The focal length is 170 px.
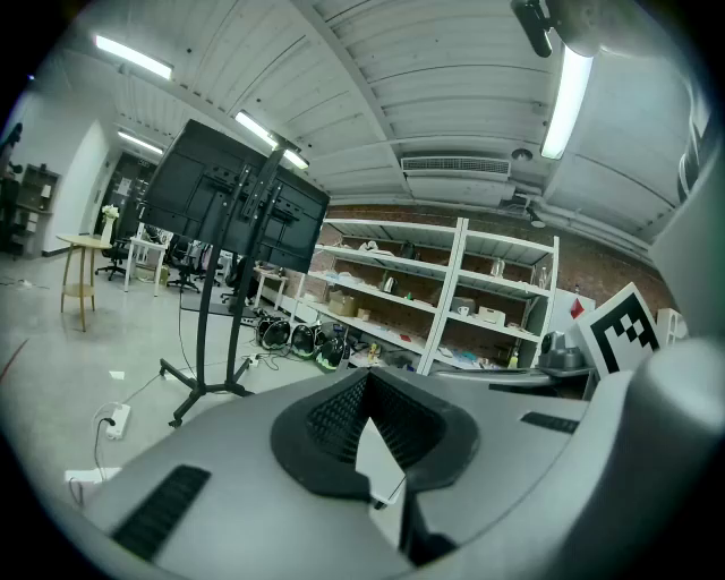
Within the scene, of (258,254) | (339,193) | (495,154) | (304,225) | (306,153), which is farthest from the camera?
(339,193)

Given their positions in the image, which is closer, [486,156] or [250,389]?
[250,389]

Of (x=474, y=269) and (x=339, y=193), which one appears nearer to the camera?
(x=474, y=269)

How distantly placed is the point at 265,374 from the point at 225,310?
2.559 ft

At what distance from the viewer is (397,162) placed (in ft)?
6.41

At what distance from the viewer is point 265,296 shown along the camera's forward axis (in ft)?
12.87

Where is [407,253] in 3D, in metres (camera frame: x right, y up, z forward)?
(0.469, 0.396, 1.913)

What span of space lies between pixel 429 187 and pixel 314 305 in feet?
7.57

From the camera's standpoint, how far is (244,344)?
168.8cm

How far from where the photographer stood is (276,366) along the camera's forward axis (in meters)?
1.56

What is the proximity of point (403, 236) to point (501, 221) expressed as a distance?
1.44 metres

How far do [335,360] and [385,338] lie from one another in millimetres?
592

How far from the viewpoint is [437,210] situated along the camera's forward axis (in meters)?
2.42

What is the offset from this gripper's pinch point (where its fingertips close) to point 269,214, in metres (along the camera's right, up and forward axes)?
(-0.604, 0.502, 0.816)

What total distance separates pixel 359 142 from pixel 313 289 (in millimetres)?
2604

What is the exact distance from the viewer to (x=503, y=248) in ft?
5.23

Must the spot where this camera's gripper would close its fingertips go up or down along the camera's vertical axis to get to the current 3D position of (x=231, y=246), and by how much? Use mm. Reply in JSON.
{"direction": "up", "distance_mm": 303}

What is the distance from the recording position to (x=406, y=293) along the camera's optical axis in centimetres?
245.9

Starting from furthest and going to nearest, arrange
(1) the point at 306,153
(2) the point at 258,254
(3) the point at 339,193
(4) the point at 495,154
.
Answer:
(3) the point at 339,193 → (1) the point at 306,153 → (4) the point at 495,154 → (2) the point at 258,254

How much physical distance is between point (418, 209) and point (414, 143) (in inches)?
40.14

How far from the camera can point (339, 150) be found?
2144mm

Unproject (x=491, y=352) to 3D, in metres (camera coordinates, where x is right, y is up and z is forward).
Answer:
(1.581, -0.829, 1.821)

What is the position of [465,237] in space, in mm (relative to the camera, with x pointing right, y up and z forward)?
(1013, 518, 1585)

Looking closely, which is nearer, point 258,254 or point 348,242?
point 258,254

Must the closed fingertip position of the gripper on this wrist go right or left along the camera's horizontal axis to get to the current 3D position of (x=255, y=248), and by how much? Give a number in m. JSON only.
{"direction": "left", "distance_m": 0.672}

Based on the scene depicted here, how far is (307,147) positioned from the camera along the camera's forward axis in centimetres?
218.8

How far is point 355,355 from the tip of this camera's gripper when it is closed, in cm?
211.7
